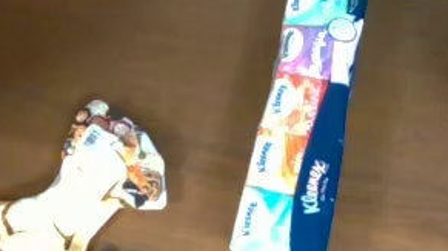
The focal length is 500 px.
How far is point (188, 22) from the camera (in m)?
0.570
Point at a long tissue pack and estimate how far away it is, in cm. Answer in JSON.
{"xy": [282, 227], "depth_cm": 39.4}
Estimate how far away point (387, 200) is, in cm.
44.0
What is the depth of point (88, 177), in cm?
47.6
